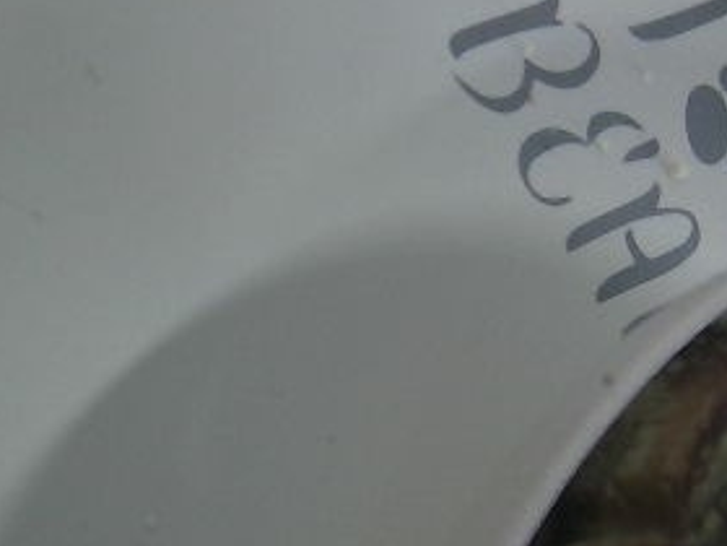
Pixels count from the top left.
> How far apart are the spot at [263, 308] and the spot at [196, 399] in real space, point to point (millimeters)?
My estimate is 18 millimeters.
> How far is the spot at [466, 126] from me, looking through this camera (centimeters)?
That's 20.9 centimeters.
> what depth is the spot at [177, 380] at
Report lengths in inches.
Its depth is about 6.9 inches.
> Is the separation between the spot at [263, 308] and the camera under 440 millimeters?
yes
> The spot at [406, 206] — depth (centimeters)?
Looks like 20.1 centimeters.
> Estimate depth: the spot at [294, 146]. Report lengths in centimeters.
It's 18.9 centimeters away.
